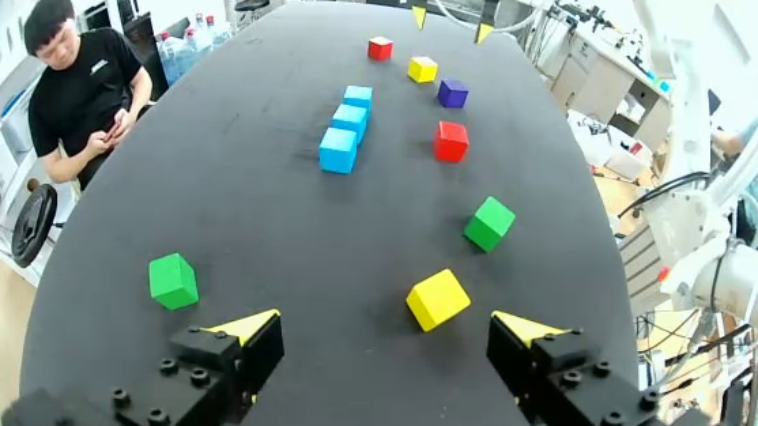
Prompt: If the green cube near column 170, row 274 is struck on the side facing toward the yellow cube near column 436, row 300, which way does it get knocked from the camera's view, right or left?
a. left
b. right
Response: a.

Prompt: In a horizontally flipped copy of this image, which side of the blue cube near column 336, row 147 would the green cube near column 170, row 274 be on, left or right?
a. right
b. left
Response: a.

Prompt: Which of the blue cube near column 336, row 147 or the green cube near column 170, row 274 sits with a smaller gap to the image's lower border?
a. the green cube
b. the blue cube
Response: a.

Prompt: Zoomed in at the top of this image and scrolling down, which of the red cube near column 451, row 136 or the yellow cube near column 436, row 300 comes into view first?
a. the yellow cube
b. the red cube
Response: b.

